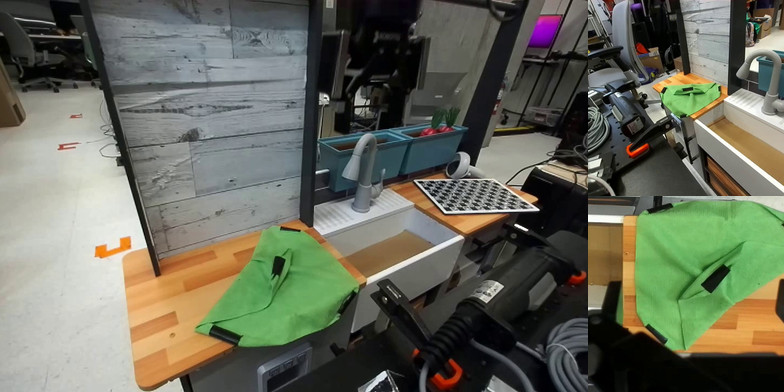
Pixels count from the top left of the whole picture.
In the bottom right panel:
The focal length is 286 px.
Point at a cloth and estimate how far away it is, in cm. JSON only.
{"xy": [692, 251], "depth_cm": 47.8}
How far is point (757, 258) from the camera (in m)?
0.471
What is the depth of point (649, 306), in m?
0.517
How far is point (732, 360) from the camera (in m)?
0.094
